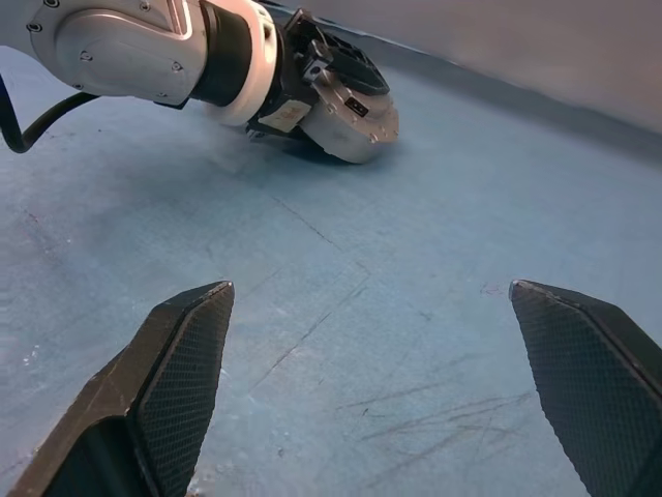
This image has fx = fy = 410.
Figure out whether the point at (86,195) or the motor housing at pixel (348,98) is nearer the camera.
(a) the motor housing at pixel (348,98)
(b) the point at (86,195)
b
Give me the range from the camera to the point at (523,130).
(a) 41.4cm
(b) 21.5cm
a
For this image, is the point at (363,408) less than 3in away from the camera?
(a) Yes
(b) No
b
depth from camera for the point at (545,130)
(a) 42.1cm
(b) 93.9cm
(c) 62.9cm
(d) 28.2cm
a
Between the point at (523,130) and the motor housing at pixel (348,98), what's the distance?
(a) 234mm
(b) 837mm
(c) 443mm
a
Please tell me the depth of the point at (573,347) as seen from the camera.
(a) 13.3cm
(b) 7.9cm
b
